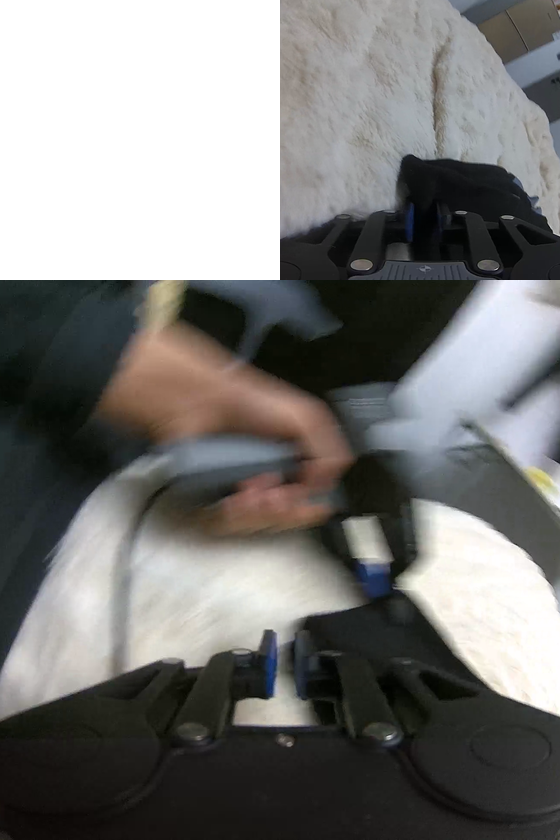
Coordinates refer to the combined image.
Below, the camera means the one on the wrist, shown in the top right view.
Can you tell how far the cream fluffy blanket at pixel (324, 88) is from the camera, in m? 0.114 meters
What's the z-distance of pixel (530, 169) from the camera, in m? 0.542 meters
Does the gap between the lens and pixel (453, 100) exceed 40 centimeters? No
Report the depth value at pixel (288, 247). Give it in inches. 2.3 inches
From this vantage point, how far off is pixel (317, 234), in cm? 7.1 centimeters
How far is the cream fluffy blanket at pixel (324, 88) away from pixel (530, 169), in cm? 57.6 centimeters
